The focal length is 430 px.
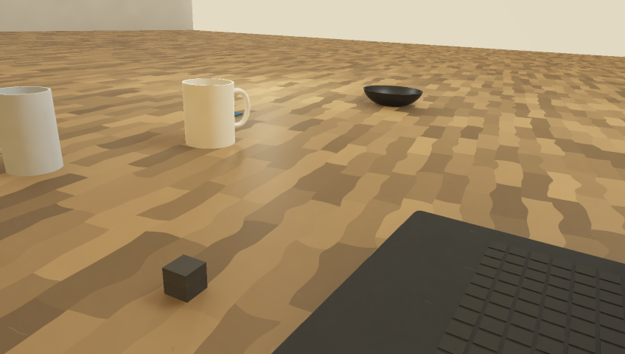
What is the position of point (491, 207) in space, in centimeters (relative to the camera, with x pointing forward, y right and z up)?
(56.0, 23.2, -4.0)

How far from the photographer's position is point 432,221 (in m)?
0.484

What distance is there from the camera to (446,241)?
441 millimetres

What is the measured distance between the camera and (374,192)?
0.593m

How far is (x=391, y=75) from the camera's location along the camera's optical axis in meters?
1.898

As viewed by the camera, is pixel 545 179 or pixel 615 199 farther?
pixel 545 179

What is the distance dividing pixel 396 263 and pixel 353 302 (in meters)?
0.075

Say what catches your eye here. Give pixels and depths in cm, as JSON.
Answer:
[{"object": "bowl", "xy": [391, 98], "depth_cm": 114.9}, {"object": "mug", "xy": [211, 112], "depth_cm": 73.0}, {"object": "cube", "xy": [185, 278], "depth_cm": 34.1}]

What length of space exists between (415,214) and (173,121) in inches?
24.41

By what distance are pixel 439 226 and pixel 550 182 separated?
296 mm

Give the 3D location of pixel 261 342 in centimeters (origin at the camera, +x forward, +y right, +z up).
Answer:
(31.0, -3.7, -11.9)

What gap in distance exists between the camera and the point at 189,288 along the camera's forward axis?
1.140ft

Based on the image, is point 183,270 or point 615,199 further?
point 615,199

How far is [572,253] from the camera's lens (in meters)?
0.429

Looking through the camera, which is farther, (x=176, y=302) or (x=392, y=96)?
(x=392, y=96)

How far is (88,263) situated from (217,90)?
39.8 centimetres

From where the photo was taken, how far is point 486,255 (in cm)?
41.7

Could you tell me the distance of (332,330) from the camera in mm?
307
